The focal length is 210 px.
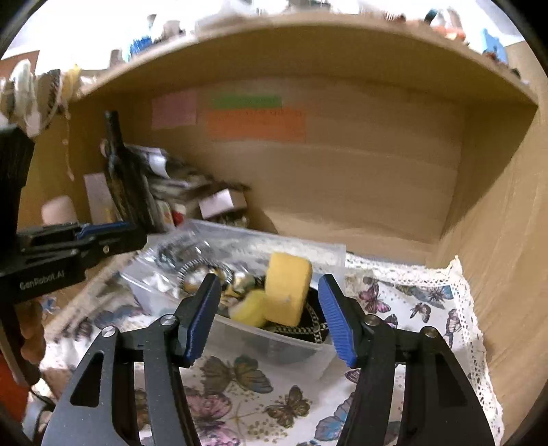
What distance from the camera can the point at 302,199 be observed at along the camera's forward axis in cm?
41.6

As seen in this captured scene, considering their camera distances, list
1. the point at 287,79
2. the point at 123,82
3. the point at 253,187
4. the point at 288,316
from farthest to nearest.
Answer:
the point at 253,187 → the point at 287,79 → the point at 123,82 → the point at 288,316

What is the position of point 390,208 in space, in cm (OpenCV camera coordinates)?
(23.8, -3.7, 36.2)

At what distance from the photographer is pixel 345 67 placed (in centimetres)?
22.6

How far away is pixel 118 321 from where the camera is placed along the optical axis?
0.220 m

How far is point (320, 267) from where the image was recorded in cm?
34.7

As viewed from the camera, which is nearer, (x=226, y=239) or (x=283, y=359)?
(x=283, y=359)

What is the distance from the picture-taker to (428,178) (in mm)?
310

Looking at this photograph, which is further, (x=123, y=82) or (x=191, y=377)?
(x=123, y=82)

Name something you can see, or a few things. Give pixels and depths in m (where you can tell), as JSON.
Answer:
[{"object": "clear plastic bin", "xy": [291, 347]}, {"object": "black-and-white braided hair tie", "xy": [186, 272]}, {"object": "wooden side wall", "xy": [506, 240]}, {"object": "butterfly-print cloth", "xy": [404, 302], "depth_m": 0.247}, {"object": "yellow sponge", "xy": [286, 290], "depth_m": 0.183}]

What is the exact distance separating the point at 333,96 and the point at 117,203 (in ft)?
1.424

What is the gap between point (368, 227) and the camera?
39.5 centimetres

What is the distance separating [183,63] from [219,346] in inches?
14.58

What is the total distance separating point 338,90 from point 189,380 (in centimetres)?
47.3

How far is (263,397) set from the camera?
0.162 meters

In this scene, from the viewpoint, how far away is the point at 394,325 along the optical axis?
22.6 cm

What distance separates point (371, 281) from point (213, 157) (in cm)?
39.5

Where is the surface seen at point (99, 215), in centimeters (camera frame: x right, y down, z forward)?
(-40.0, -2.7, 38.2)
